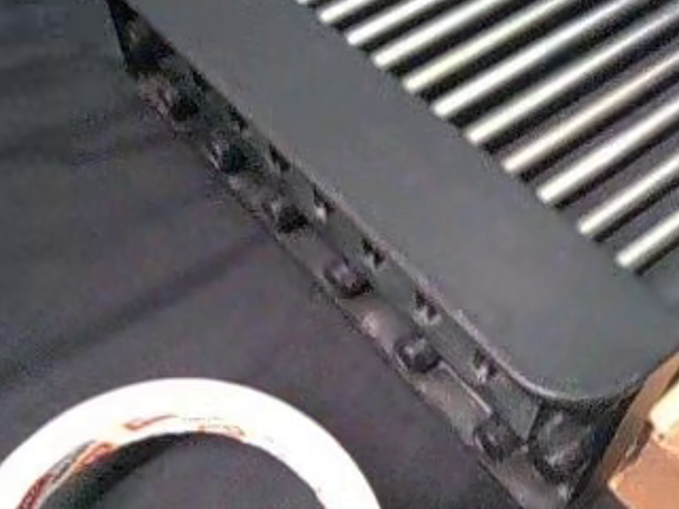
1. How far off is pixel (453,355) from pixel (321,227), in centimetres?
It's about 5.9 centimetres.
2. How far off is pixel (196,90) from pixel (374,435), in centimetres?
It's about 13.3 centimetres.
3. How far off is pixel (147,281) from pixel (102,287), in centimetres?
It's about 1.4 centimetres.
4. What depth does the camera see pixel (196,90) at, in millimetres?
283 millimetres.
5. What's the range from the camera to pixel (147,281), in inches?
10.3 inches, roughly.
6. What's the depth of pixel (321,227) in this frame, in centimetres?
24.8 centimetres or so.
